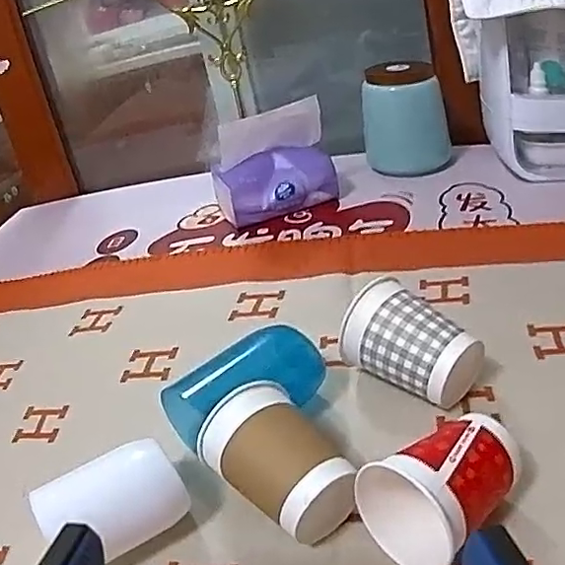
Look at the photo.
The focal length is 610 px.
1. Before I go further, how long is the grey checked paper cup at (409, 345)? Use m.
0.10 meters
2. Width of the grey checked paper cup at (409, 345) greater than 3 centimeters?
yes
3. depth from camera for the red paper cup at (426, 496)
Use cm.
29 centimeters
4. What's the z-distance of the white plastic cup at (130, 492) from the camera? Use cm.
35 centimeters
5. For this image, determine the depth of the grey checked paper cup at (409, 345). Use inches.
16 inches
